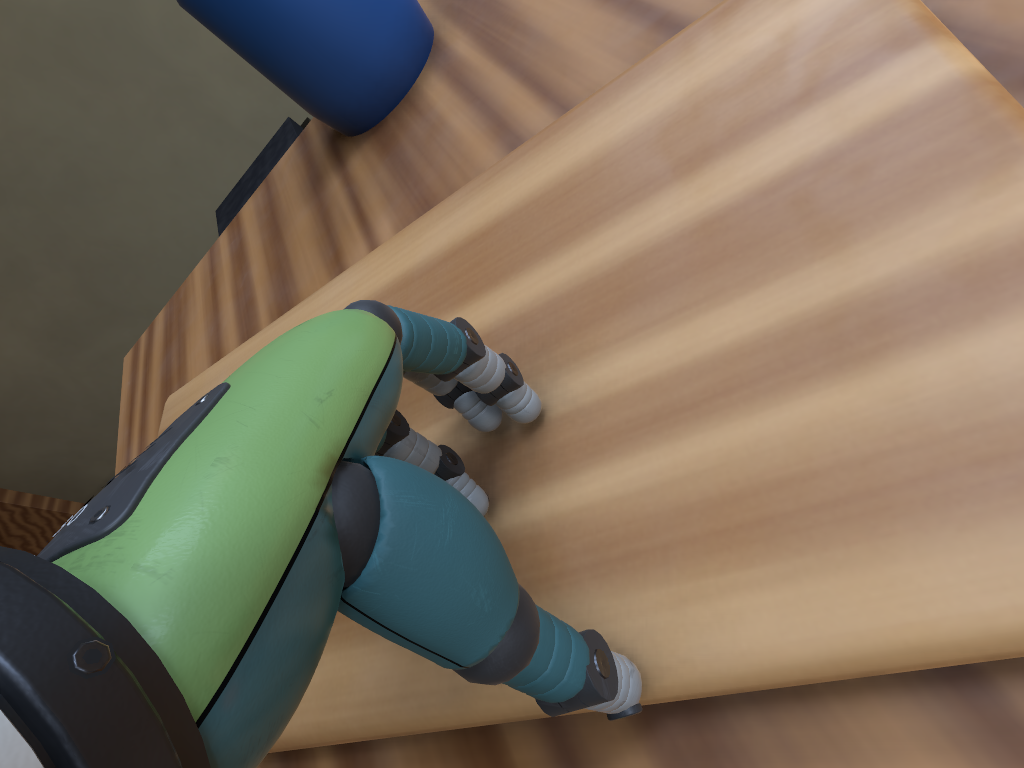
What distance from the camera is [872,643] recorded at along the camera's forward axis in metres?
0.13

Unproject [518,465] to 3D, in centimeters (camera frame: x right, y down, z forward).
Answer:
(0.2, 3.1, 21.5)

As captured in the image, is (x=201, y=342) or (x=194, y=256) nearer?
(x=201, y=342)

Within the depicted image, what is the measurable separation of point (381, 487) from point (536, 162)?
0.730ft

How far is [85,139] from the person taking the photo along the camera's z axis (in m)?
1.98

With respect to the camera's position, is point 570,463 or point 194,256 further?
point 194,256

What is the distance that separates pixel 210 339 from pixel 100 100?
6.671ft

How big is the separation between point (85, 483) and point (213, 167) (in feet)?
6.06

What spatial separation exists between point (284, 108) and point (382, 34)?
2.07m

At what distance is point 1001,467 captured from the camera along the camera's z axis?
13.0 centimetres

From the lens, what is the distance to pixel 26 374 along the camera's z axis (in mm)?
2420

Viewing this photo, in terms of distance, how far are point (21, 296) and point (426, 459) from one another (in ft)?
9.17

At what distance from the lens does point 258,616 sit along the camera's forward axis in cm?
7.2

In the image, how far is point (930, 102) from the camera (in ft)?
0.56

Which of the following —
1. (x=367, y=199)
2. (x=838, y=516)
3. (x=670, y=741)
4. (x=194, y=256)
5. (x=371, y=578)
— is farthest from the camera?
(x=194, y=256)

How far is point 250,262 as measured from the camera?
520 millimetres

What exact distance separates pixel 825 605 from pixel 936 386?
63 millimetres

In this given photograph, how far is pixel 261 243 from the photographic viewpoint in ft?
1.71

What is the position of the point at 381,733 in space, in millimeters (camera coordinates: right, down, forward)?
(-49, 132, 213)

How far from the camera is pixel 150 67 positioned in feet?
6.29

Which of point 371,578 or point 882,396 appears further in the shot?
point 882,396

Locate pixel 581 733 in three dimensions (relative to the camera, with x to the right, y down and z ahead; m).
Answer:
(0.023, 0.117, 0.189)

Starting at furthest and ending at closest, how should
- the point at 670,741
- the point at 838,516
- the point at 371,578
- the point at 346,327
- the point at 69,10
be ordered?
the point at 69,10, the point at 670,741, the point at 838,516, the point at 346,327, the point at 371,578
